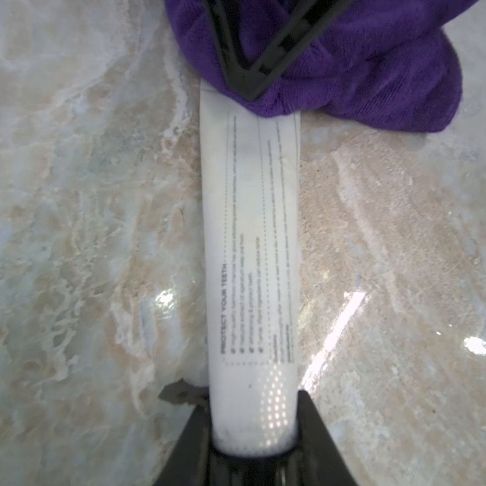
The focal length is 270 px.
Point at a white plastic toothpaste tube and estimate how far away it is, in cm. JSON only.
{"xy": [249, 146], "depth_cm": 12.1}
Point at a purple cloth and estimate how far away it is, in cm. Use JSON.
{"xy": [378, 71], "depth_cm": 13.1}
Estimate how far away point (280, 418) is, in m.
0.08
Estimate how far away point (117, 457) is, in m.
0.09
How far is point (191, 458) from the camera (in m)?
0.07
